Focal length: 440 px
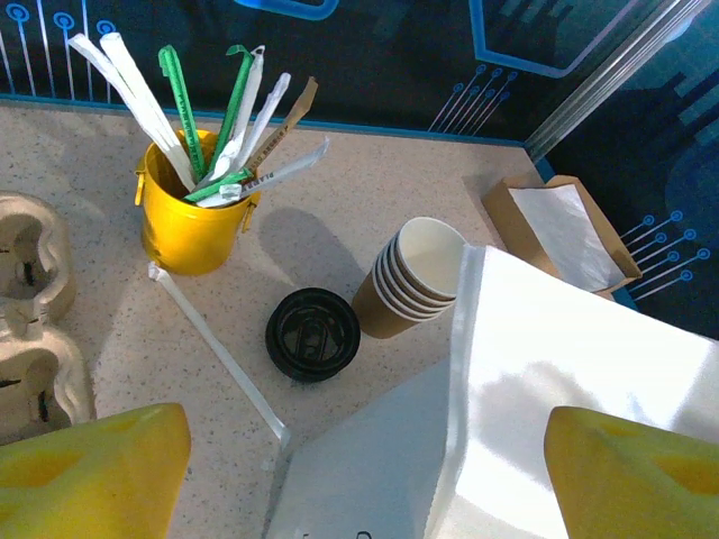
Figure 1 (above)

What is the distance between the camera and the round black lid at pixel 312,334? 0.445 meters
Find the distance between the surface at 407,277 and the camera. 0.392 meters
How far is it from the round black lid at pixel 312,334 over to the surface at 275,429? 0.097 meters
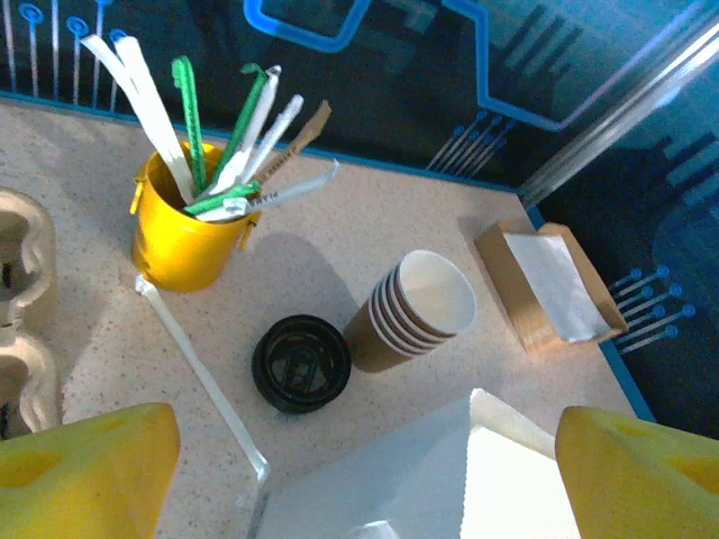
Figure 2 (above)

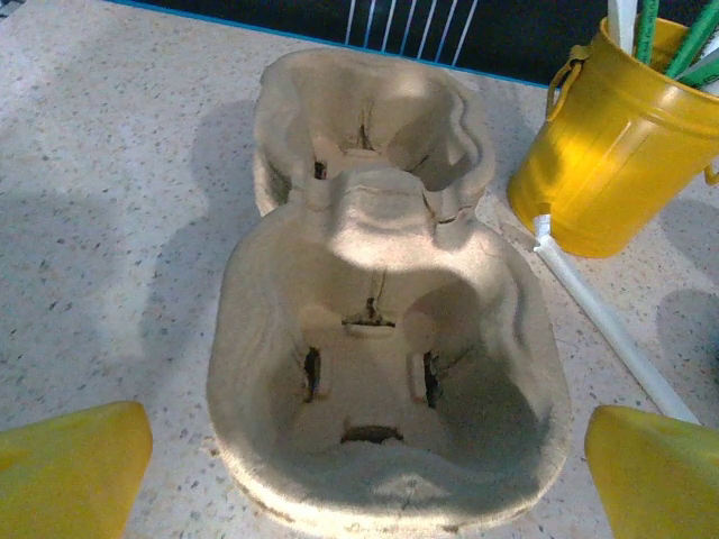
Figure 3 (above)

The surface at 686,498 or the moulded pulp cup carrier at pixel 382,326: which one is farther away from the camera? the moulded pulp cup carrier at pixel 382,326
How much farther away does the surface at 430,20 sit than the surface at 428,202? 0.249 meters
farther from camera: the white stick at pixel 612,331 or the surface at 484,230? the white stick at pixel 612,331
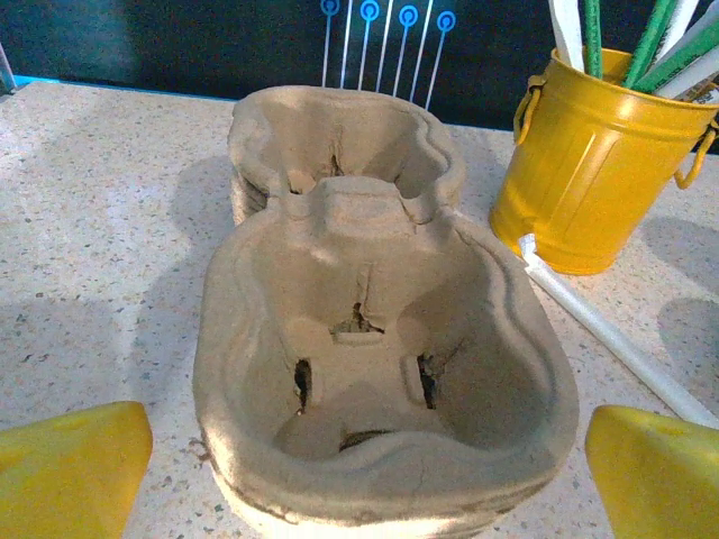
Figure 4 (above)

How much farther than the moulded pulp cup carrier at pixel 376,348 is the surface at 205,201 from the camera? 0.124 meters
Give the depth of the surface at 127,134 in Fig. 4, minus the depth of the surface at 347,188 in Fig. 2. -0.299 meters
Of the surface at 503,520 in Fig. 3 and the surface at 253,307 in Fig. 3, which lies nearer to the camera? the surface at 503,520 in Fig. 3
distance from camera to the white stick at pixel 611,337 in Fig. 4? 0.241 meters
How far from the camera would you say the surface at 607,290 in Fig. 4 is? 0.279 meters
